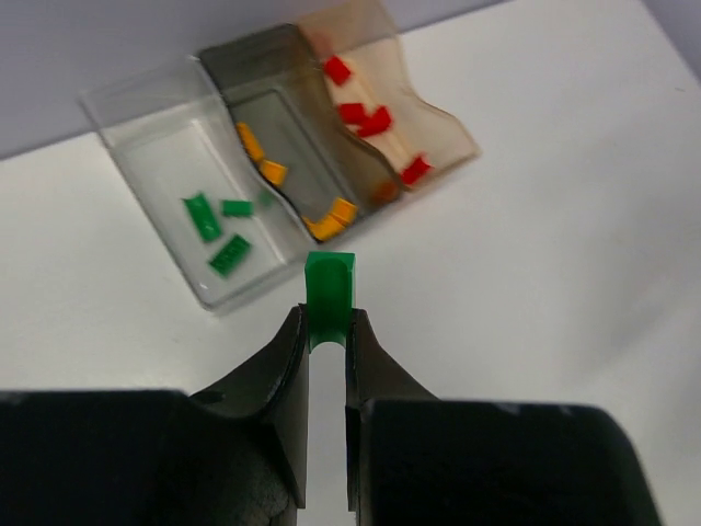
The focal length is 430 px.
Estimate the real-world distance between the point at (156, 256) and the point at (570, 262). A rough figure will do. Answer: Roughly 38 cm
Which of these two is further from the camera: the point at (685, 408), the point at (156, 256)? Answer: The point at (685, 408)
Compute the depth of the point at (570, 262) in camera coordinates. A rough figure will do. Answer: Roughly 42 cm
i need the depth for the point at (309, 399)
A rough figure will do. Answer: Roughly 10 cm
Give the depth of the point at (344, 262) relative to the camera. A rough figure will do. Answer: Roughly 14 cm
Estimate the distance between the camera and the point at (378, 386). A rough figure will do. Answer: Roughly 8 cm
